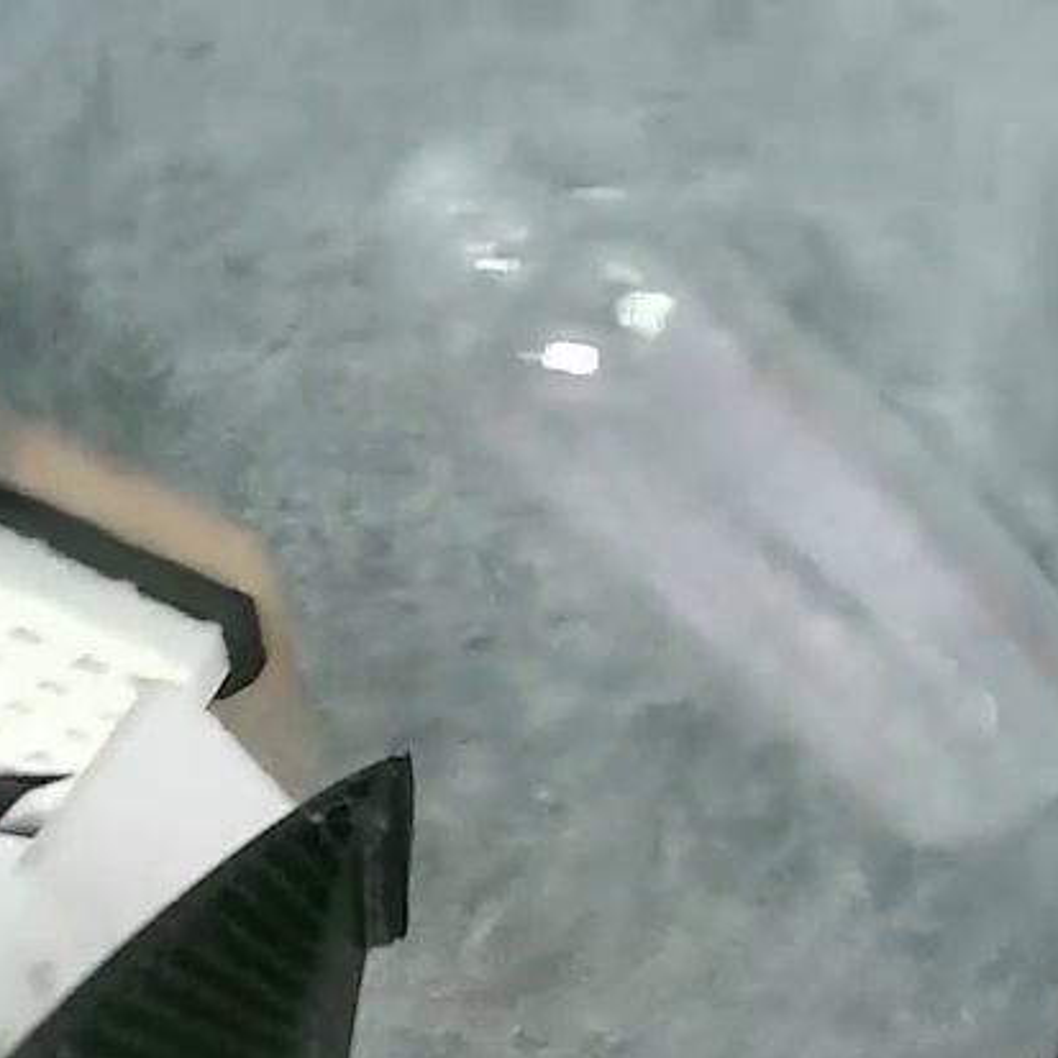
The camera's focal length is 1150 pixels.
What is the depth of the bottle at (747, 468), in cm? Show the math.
Real size ≈ 4.6 cm
Endpoints: (638, 586), (842, 367)
Apparent size = √((842 − 638)² + (586 − 367)²) = 299 px
Depth = focal length × real size / apparent size = 1150 × 4.6 / 299 = 17.7 cm
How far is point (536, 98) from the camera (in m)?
0.156
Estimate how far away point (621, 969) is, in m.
0.226
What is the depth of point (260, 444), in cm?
18.3
